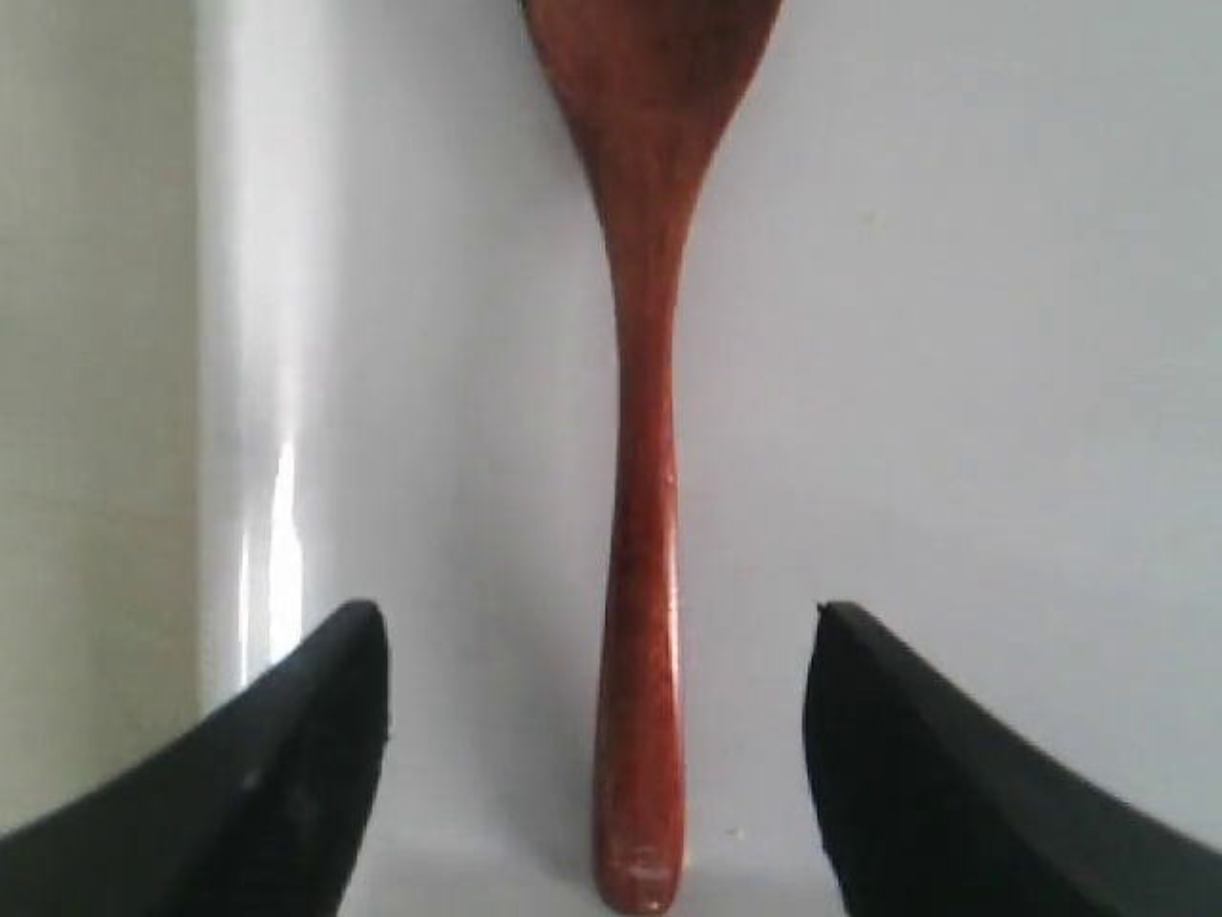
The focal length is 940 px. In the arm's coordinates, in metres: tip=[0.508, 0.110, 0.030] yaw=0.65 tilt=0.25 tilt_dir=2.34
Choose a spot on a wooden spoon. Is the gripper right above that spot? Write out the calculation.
Wooden spoon: pixel (652, 75)
Where the gripper would land: (606, 598)
Offset right in the picture ≈ 0.005 m
Offset up in the picture ≈ 0.079 m
Picture right, in the arm's axes = (cos(yaw), sin(yaw)) = (cos(0.65), sin(0.65)) = (0.796, 0.605)
Picture up, in the arm's axes = (-sin(yaw), cos(yaw)) = (-0.605, 0.796)
Move = offset right * picture right + offset up * picture up = 0.005 * (0.796, 0.605) + 0.079 * (-0.605, 0.796) = (-0.044, 0.066) m
Goal = tip + move = (0.508, 0.110) + (-0.044, 0.066) = (0.464, 0.176) m
Distance to move = sqrt((-0.044)^2 + 0.066^2) = 0.079 m
Lined up (within 0.02 m)? 0.079 >= 0.02, so no
